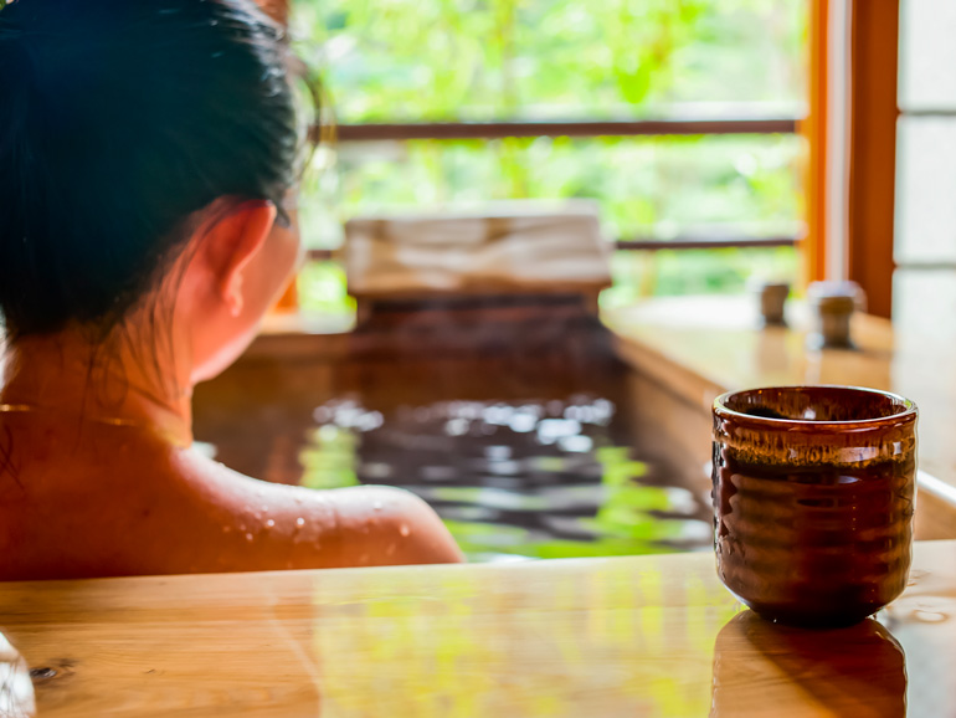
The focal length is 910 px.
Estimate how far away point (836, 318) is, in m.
1.928
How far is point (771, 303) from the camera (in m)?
2.332
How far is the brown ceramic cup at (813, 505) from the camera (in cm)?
55.6
